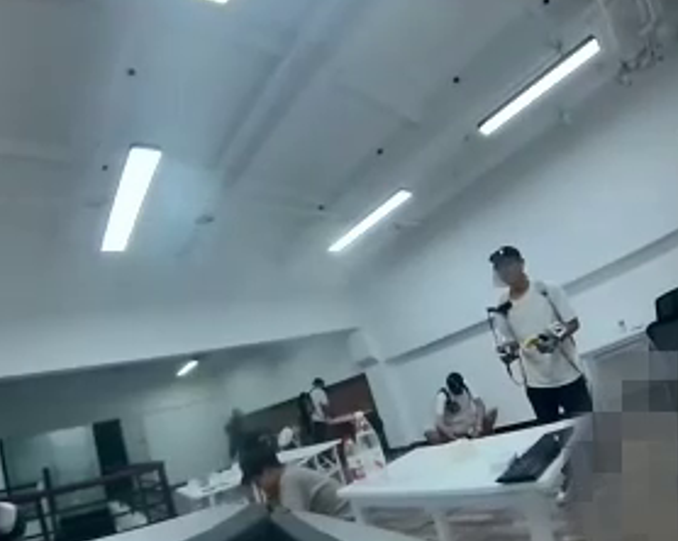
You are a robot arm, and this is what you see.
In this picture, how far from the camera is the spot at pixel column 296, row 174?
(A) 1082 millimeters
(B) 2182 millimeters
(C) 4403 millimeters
C
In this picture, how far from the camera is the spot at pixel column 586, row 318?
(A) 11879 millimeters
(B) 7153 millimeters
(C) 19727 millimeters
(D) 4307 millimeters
D
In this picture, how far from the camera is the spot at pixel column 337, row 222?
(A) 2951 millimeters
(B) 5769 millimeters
B
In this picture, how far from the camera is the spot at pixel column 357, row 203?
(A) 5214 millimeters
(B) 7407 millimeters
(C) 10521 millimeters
A
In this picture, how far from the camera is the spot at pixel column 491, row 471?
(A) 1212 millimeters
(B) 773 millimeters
A
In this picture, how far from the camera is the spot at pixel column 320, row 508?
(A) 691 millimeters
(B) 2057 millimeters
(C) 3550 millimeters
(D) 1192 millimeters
B
